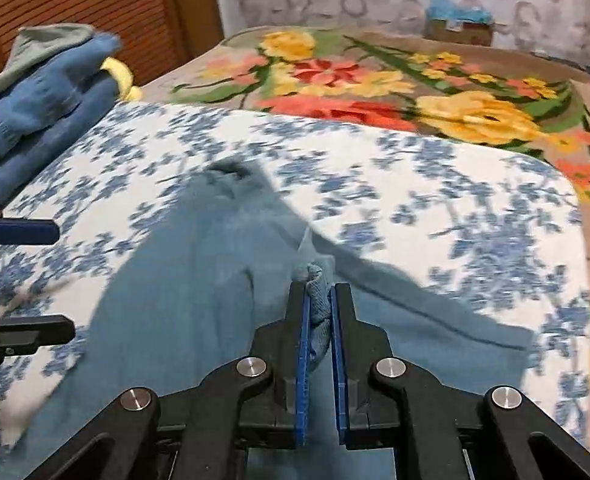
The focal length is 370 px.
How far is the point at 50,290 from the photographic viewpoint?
0.22 meters

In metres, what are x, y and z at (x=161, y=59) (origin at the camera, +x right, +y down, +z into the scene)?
(-0.479, -0.617, 1.148)

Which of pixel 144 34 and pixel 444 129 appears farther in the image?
pixel 144 34

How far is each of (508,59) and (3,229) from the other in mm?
1366

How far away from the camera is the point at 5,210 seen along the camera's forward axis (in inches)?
11.33

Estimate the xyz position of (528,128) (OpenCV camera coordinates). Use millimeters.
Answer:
(542, -248, 720)

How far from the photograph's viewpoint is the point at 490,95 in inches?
32.56

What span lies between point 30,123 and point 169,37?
1058 millimetres

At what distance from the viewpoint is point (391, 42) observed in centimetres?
111.7

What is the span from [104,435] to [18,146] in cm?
35.9

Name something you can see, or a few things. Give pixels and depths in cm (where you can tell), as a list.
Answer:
- teal pants (201, 290)
- floral blanket (444, 89): 85.3 cm

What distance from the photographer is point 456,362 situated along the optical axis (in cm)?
15.3

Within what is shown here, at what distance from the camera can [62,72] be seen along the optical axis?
0.31 m

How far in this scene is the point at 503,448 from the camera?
0.169 ft

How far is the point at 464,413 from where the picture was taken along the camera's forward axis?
64 millimetres

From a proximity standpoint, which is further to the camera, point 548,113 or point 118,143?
point 548,113

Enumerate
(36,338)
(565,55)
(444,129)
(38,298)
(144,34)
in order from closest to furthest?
(36,338) → (38,298) → (444,129) → (144,34) → (565,55)
